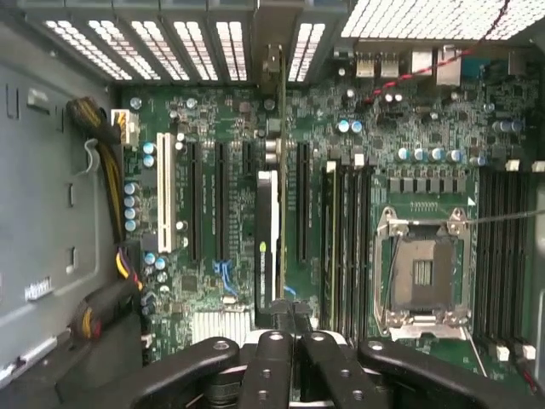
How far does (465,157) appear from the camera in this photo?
0.849ft

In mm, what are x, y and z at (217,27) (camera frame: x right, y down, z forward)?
(-26, -88, 162)

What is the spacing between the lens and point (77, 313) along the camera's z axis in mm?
192

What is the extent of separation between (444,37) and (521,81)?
0.094 m

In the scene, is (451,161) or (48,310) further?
(451,161)

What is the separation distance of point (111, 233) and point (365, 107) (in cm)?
21.0

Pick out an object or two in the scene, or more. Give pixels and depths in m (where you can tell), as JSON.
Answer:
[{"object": "motherboard", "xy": [341, 170], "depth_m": 0.243}, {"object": "gpu", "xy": [267, 234]}]

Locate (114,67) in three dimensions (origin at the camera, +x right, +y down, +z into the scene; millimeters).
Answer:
(-100, -90, 212)

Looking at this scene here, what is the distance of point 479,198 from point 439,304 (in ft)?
0.291

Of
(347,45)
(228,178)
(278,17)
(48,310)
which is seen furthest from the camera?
(228,178)

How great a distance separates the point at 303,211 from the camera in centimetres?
25.5

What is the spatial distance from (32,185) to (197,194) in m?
0.108

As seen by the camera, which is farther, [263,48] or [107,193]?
[107,193]

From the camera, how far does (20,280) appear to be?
0.155 m

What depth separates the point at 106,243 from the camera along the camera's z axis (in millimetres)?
239

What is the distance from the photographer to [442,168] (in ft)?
0.847

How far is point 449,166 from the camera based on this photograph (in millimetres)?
258

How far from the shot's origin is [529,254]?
26.4 centimetres
